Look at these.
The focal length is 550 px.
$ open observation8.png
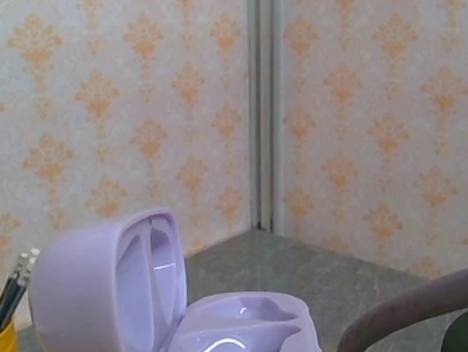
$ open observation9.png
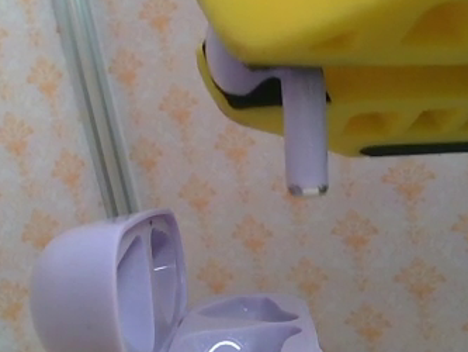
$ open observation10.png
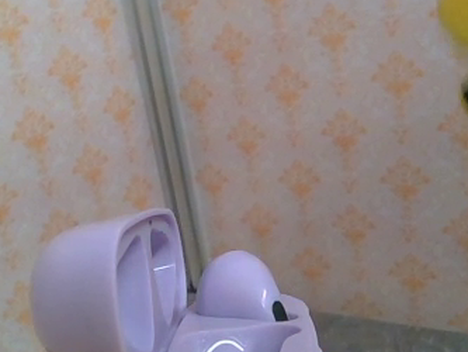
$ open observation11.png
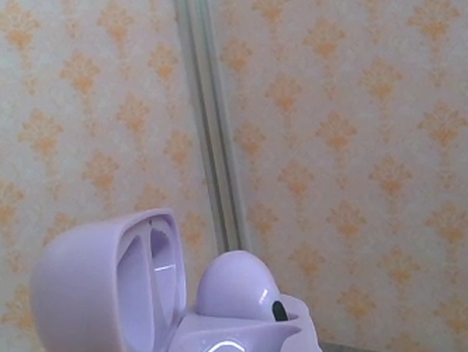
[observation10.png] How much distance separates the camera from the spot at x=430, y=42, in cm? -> 59.3
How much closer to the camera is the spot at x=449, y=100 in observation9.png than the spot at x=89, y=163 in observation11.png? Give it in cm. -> 60.0
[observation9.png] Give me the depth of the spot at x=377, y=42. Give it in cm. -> 7.0
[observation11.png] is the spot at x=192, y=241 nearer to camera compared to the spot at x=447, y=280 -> no
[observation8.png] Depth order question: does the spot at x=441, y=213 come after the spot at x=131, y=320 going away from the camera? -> yes
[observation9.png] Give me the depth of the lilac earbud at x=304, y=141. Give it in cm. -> 7.9
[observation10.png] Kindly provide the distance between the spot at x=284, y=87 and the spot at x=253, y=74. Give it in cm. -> 4.7
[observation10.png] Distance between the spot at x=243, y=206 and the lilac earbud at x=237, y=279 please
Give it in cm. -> 71.5
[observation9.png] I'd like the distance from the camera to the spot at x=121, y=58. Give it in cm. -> 75.8
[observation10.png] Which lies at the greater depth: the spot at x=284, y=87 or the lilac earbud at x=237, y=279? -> spot at x=284, y=87
